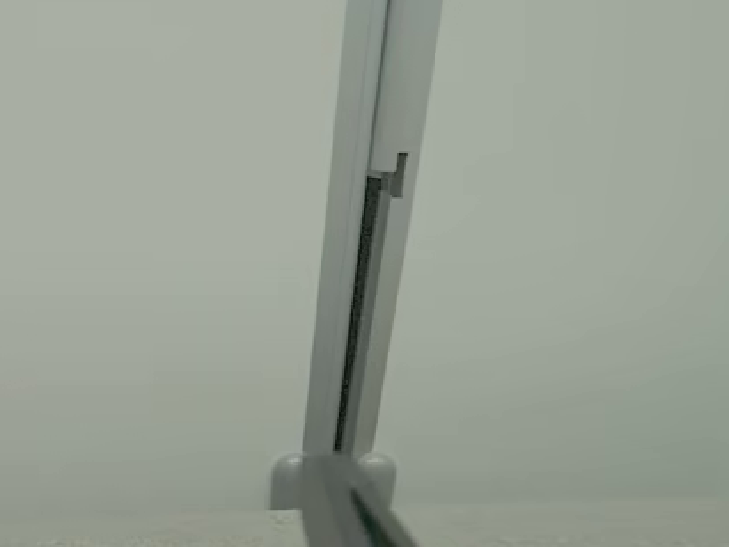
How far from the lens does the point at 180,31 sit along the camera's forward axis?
2.170ft

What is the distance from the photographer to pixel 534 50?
0.747 m

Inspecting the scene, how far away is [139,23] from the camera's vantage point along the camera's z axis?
65.0cm

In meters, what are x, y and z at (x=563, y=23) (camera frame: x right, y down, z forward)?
(0.143, -0.184, 0.747)

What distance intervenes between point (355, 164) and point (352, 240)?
0.062 metres

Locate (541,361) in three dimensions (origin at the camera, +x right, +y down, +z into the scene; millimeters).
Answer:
(154, 81, 832)

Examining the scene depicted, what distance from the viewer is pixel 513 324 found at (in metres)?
0.813

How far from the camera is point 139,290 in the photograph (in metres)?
0.703

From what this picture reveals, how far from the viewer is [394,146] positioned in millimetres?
740

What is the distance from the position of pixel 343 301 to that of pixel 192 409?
15.9 cm

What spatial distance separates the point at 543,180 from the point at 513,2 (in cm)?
14.0

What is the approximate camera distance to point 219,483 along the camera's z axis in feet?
2.541

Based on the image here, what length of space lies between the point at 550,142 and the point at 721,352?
0.886 ft

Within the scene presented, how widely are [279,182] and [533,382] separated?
0.993ft

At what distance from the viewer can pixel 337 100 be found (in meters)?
0.714

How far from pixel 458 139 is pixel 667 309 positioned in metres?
0.257

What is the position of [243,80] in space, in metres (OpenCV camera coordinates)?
(-0.093, -0.145, 0.687)

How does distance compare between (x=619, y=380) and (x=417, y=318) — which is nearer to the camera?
(x=417, y=318)

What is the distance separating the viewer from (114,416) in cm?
72.5
